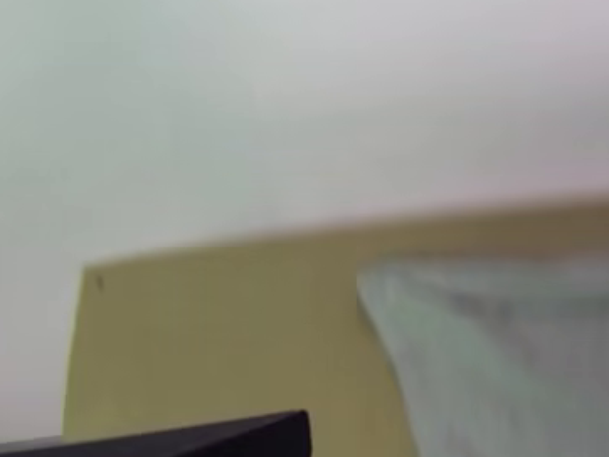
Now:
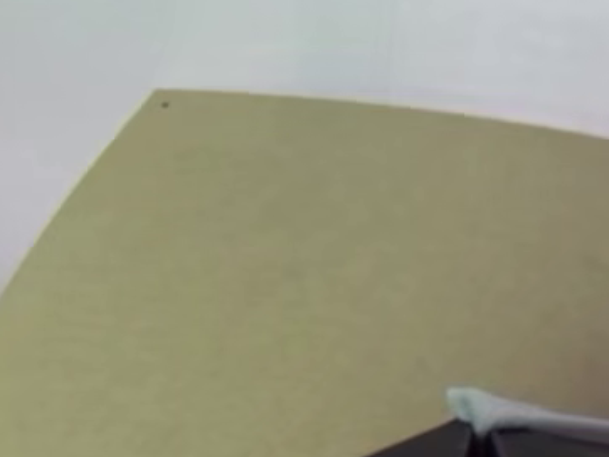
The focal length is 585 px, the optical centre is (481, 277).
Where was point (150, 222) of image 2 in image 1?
[141, 408]
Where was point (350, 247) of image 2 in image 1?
[293, 390]
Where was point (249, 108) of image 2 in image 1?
[170, 270]
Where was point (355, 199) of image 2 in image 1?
[282, 343]
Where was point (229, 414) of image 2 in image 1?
out of view
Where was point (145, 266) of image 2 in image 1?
hidden
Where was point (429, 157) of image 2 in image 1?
[325, 283]
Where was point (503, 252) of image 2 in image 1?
[401, 360]
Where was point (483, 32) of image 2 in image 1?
[340, 162]
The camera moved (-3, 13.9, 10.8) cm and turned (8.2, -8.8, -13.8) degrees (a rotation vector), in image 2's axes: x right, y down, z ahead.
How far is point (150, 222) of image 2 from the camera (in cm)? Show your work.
In image 1: (141, 408)
Lens distortion: too large to triangulate
Depth by eye ~ 32.1 cm
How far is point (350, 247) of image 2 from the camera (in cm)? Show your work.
In image 1: (293, 390)
Lens distortion: too large to triangulate
Depth by eye ~ 33.1 cm
